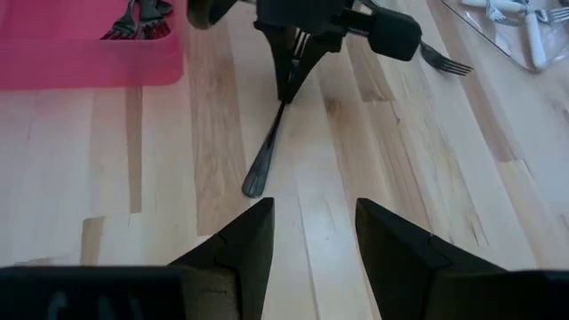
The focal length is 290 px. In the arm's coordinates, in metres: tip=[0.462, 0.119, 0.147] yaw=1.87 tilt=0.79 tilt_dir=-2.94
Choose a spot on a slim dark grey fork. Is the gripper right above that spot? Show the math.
Slim dark grey fork: at (260, 169)
Where the gripper would land: (283, 254)
Error right in the image ≈ -0.023 m
Error up in the image ≈ 0.074 m
Image right, in the arm's axes = (cos(yaw), sin(yaw)) = (cos(1.87), sin(1.87)) = (-0.295, 0.956)
Image up, in the arm's axes = (-sin(yaw), cos(yaw)) = (-0.956, -0.295)
Move = error right × image right + error up × image up = -0.023 × (-0.295, 0.956) + 0.074 × (-0.956, -0.295) = (-0.064, -0.044) m
Target = tip + move = (0.462, 0.119) + (-0.064, -0.044) = (0.398, 0.075) m
Distance to move = √((-0.064)² + (-0.044)²) = 0.078 m
Lined up (within 0.02 m)? 0.078 ≥ 0.02, so no
